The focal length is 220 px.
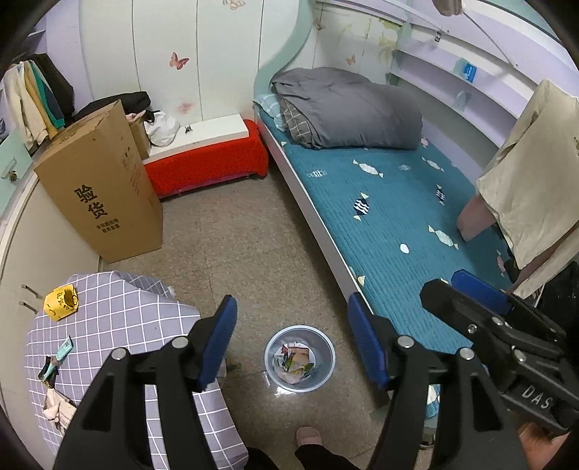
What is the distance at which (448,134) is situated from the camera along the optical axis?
3.845 feet

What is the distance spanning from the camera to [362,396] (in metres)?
0.808

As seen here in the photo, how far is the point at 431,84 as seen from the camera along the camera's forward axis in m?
1.082

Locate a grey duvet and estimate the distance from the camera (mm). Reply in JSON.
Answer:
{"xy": [347, 108], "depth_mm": 956}

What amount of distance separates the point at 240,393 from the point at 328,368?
430mm

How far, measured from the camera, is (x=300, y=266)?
1.178 meters

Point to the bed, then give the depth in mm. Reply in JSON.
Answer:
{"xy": [394, 216], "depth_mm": 860}

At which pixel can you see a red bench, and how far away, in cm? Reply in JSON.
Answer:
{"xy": [206, 166], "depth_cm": 125.5}

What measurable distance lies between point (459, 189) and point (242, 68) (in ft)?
5.145

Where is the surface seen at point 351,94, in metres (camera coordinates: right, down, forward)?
(0.323, -0.804, 0.990)

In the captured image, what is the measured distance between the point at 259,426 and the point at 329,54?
222.7 cm

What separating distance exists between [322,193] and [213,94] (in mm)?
1062

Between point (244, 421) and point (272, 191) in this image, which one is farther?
point (272, 191)

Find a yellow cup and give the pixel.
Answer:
[62, 302]

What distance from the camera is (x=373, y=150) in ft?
3.757

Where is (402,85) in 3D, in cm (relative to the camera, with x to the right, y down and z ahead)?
(93.9, -133.0, 137.4)

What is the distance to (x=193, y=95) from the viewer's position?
113.1 cm

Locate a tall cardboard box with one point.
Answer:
(97,195)

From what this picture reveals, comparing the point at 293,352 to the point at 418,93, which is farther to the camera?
the point at 418,93

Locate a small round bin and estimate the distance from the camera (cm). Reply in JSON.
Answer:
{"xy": [300, 357], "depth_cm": 82.8}

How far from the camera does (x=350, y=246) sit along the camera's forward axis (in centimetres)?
76.2

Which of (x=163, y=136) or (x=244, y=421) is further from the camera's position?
(x=163, y=136)

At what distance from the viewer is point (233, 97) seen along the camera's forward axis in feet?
4.145
